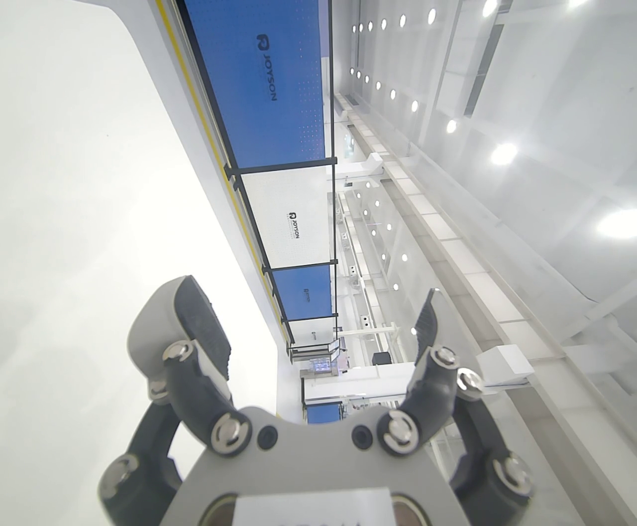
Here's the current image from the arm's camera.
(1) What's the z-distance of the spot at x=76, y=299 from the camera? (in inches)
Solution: 7.8 in
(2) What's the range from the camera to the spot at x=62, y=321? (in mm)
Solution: 184 mm
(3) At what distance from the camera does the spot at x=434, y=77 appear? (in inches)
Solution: 161.3 in
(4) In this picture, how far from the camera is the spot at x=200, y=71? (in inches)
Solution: 69.7 in
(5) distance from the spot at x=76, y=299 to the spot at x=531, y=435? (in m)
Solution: 4.138 m
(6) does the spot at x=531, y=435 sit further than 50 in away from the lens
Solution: yes
